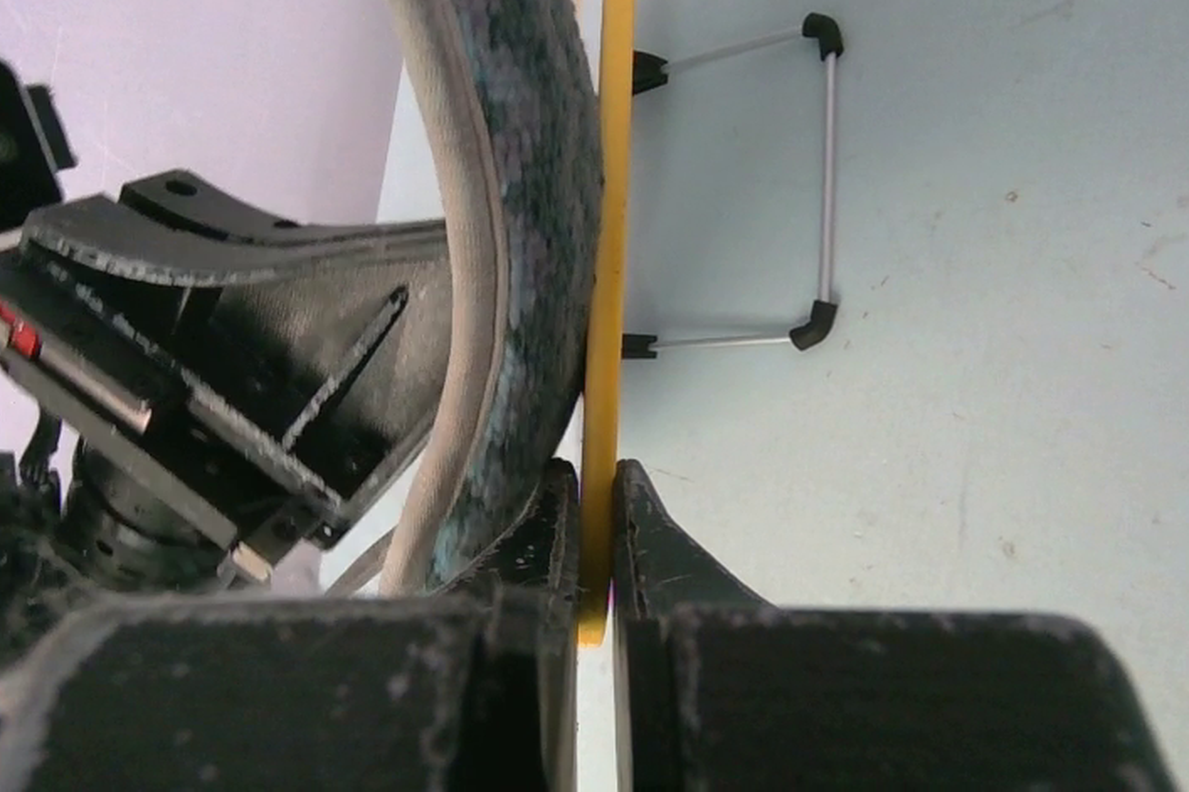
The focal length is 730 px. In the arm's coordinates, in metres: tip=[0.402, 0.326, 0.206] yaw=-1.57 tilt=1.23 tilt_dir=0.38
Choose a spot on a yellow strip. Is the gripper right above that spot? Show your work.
Yellow strip: at (616, 52)
Where the gripper would land: (961, 495)
Gap right in the picture ~ 0.031 m (as if seen from straight overhead; perspective puts the point's pixel left of the landing spot)
Gap up in the picture ~ 0.070 m
Picture right, in the arm's axes = (cos(yaw), sin(yaw)) = (cos(-1.57), sin(-1.57)) = (0.001, -1.000)
Picture up, in the arm's axes = (-sin(yaw), cos(yaw)) = (1.000, 0.001)
Move = gap right * picture right + gap up * picture up = 0.031 * (0.001, -1.000) + 0.070 * (1.000, 0.001) = (0.070, -0.031) m
New position = tip + move = (0.402, 0.326) + (0.070, -0.031) = (0.472, 0.295) m
Length of the move = sqrt(0.070**2 + (-0.031)**2) = 0.077 m
Lined up (within 0.02 m)? 0.077 >= 0.02, so no
